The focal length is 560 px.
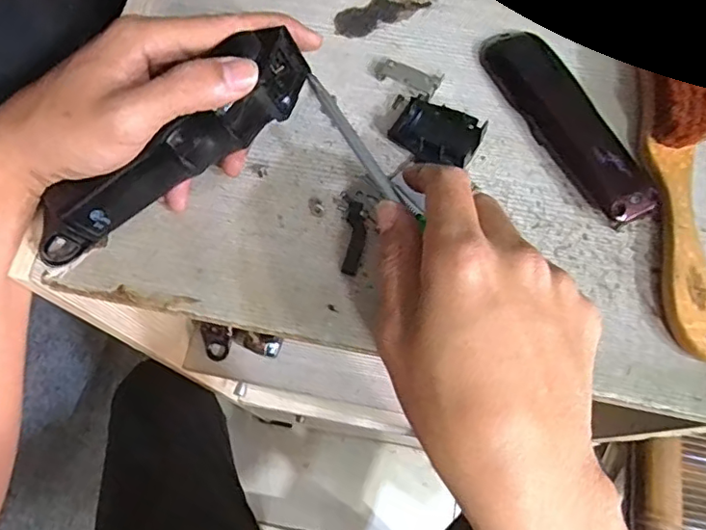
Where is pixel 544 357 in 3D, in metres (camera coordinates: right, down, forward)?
(0.073, 0.035, 0.212)

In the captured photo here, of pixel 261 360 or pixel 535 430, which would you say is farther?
pixel 261 360

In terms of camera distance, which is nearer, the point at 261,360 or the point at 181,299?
the point at 181,299

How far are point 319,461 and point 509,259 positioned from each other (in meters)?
1.01

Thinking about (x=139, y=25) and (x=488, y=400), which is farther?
(x=139, y=25)

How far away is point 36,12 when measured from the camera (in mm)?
316

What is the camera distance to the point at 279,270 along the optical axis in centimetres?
31.7

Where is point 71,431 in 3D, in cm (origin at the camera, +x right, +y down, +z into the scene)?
(-40.3, 23.8, 79.6)

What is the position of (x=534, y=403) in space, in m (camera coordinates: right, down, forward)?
(0.066, 0.051, 0.204)

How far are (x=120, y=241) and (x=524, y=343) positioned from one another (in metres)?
0.23

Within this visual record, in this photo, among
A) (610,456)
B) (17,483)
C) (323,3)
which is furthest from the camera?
(610,456)

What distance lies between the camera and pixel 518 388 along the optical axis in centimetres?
20.3

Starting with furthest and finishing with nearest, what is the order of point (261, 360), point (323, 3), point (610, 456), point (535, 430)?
point (610, 456), point (261, 360), point (323, 3), point (535, 430)

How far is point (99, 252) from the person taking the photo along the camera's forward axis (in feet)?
1.06

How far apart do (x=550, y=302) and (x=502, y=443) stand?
61 millimetres

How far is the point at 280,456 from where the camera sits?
114.2 centimetres

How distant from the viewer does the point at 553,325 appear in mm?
219

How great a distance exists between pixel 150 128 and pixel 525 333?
0.20m

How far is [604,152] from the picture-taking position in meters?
0.32

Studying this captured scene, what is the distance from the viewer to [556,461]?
0.20 m

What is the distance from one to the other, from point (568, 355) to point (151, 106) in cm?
21.4

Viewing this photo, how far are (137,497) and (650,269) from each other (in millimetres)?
575

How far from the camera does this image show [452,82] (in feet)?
1.18
